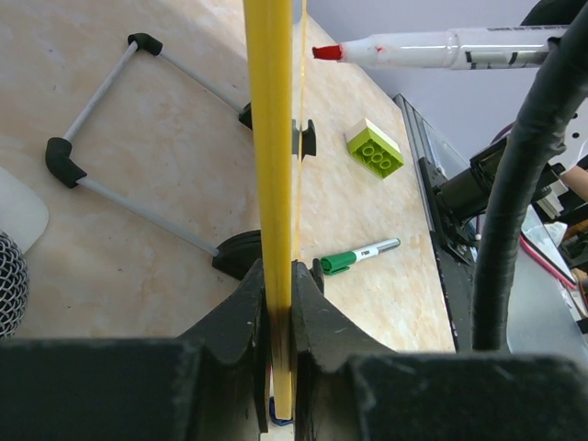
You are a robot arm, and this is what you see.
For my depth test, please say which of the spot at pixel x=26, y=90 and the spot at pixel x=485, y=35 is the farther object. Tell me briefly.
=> Farther: the spot at pixel x=26, y=90
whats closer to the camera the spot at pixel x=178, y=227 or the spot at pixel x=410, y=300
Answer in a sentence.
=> The spot at pixel x=178, y=227 sits closer.
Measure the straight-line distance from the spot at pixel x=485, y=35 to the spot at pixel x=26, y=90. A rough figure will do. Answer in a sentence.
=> It's about 21 centimetres.
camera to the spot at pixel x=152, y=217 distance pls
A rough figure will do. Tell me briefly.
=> 21 centimetres or so.
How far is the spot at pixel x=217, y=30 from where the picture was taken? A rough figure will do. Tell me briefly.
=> Roughly 39 centimetres from the viewpoint.
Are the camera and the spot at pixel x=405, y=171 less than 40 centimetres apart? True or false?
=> False
